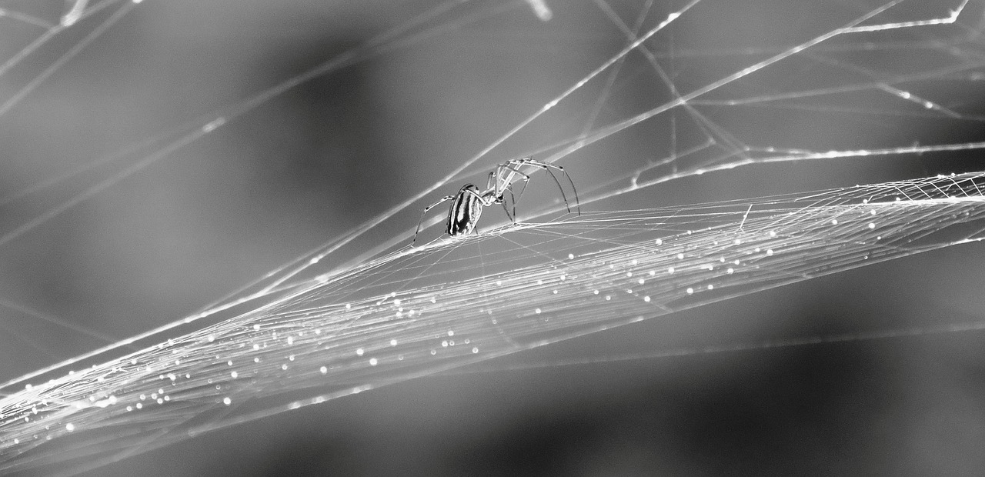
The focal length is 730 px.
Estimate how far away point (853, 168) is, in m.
0.12
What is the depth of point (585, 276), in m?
0.08
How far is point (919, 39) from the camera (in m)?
0.11
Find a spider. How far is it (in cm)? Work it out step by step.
Position in the image: (493, 195)
Edges: (415, 232), (562, 169)
Size in pixels = sqrt((562 - 415)^2 + (232 - 169)^2) = 160 px
Actual size: about 1.8 cm
Depth = focal length * actual size / size in pixels = 730 * 1.8 / 160 = 8.2 cm
